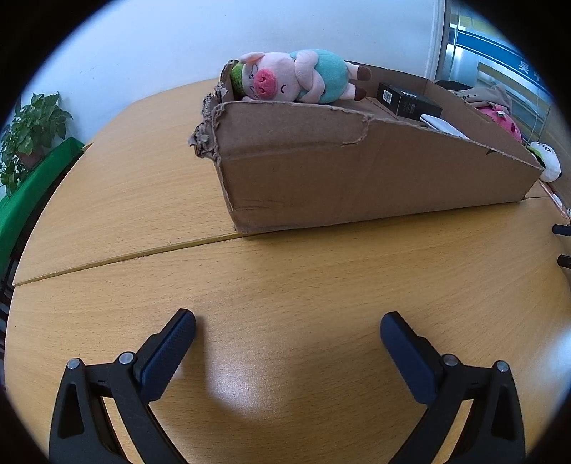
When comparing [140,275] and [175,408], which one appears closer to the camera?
[175,408]

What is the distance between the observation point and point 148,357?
0.067m

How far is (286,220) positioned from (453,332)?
13.6 centimetres

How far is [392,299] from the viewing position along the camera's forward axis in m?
0.123

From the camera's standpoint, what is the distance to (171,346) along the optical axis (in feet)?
0.274

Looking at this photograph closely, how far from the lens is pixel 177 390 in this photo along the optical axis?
88 mm

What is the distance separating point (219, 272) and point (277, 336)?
0.176 feet

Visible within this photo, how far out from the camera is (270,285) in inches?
5.05

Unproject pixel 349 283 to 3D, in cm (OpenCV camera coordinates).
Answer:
(4.0, 2.4, 13.0)

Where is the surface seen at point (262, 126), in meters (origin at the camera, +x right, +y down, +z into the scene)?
(-0.009, -0.049, 0.084)

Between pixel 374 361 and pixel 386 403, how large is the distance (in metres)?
0.026

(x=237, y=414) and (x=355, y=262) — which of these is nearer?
(x=237, y=414)

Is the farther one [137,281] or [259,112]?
[137,281]

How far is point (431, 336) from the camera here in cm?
10.6

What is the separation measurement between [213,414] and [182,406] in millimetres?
18

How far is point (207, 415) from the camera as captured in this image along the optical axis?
8.1cm

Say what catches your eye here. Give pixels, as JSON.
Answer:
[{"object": "wood table", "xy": [285, 271]}, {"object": "white wall", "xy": [150, 39]}, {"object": "torn box", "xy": [339, 171]}, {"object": "pig", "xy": [296, 76]}]

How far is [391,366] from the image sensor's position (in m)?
0.098
